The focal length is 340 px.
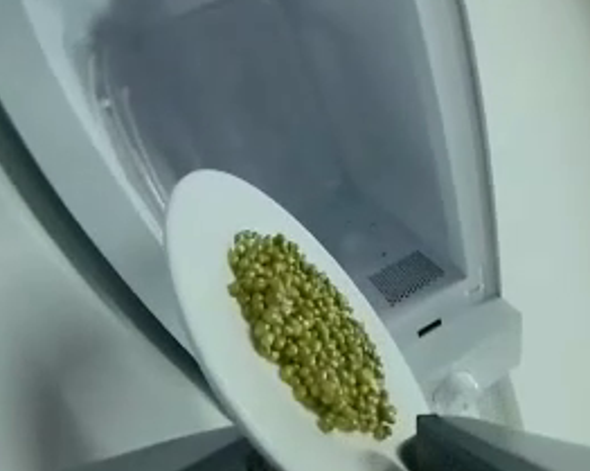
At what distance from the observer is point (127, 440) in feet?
0.462

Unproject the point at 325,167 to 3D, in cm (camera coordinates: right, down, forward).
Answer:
(3.9, -9.1, 45.0)

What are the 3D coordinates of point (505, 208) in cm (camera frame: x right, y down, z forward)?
(83.0, -11.6, 118.9)

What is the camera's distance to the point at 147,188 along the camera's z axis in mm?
194

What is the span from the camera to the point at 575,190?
125.6cm

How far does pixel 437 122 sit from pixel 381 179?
16.3cm

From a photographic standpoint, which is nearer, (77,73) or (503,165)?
(77,73)

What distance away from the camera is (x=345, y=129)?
40.0cm

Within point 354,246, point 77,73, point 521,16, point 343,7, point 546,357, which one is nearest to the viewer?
point 77,73

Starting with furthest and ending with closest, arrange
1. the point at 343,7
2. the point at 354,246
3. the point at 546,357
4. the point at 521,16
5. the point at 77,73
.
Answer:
the point at 546,357
the point at 521,16
the point at 354,246
the point at 343,7
the point at 77,73

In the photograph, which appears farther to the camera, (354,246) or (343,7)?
(354,246)

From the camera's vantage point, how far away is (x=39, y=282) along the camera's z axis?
0.142 metres

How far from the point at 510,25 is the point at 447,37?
1501mm

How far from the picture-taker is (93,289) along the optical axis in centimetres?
18.1

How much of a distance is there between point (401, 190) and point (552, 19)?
169.1 centimetres

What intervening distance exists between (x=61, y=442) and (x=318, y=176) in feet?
1.302

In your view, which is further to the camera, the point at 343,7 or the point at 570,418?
the point at 570,418

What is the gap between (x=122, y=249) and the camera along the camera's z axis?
0.580 feet

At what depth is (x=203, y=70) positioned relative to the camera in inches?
14.98

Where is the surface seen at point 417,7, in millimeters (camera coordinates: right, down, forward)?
(62, -124, 157)

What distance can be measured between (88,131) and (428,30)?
0.181 metres

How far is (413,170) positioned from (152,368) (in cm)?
24.0

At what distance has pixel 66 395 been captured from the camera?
12.4cm
